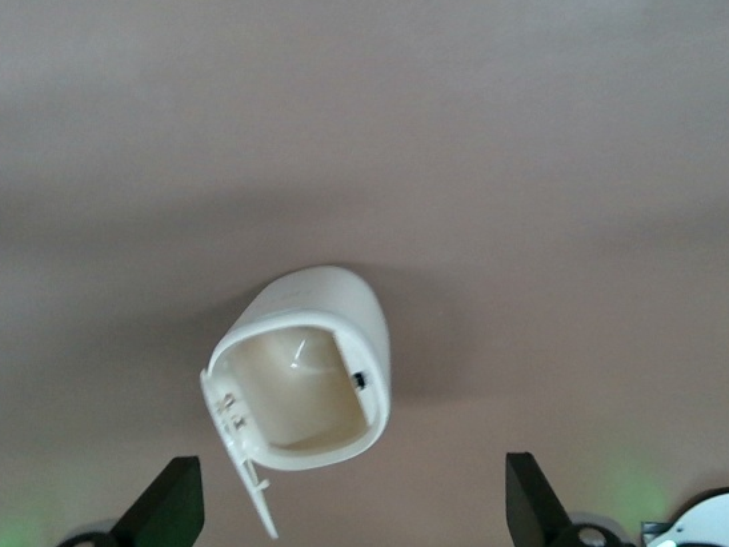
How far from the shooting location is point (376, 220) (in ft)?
1.559

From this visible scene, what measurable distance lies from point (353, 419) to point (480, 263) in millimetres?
186

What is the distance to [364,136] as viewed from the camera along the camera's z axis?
1.475ft

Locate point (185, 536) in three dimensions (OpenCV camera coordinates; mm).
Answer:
(-45, 67, 132)

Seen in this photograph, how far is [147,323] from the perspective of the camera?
531 mm

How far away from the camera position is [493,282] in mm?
487

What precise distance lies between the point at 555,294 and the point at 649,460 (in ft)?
0.770

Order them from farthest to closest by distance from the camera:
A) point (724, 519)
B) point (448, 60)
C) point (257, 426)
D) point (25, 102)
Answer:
point (724, 519), point (25, 102), point (448, 60), point (257, 426)

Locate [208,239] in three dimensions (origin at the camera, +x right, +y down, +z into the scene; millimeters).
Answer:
(-147, -32, 494)

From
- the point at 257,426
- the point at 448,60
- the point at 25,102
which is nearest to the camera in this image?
the point at 257,426

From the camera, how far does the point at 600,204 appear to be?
0.453 m

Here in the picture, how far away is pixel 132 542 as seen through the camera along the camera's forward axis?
0.107 meters

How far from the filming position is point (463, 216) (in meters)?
0.467

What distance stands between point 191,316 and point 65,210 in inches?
5.98

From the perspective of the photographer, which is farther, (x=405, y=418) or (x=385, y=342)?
(x=405, y=418)

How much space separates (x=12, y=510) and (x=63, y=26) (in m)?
0.554

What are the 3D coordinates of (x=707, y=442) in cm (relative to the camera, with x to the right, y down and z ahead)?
(37.0, 18.3, 53.2)

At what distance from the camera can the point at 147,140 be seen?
46.6cm

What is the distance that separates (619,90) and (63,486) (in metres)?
0.723

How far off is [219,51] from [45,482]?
0.529 meters

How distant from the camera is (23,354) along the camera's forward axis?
55.4 cm

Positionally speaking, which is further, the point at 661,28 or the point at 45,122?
the point at 45,122
